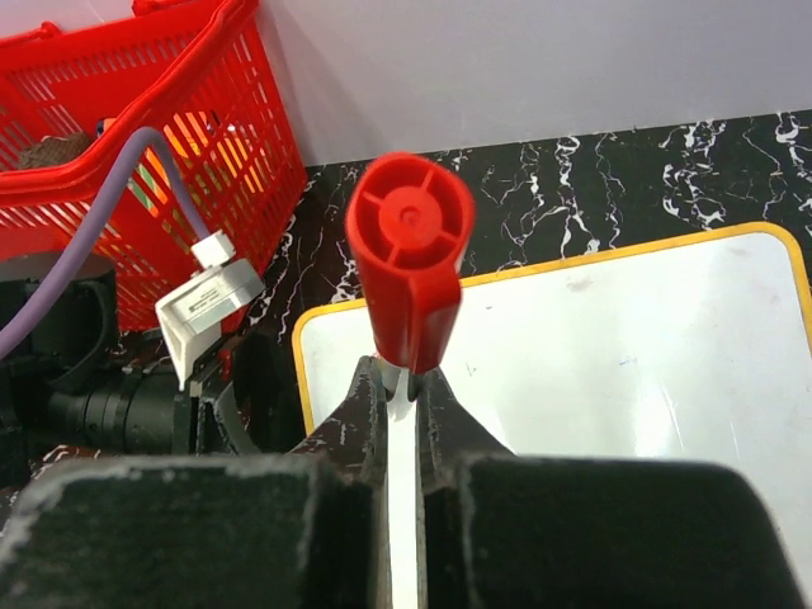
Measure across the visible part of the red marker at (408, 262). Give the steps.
Real span ≈ 1.4 cm
Edge pixels: (353, 253), (457, 271)
Apparent span = √((457 - 353)² + (271 - 253)²) = 106 px
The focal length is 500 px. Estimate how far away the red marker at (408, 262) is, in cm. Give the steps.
Distance = focal length × real span / apparent span = 500 × 1.4 / 106 = 6.6 cm
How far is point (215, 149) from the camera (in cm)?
46.8
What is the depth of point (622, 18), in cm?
48.4
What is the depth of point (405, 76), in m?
0.572
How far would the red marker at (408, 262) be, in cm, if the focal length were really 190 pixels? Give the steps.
Distance = focal length × real span / apparent span = 190 × 1.4 / 106 = 2.5 cm
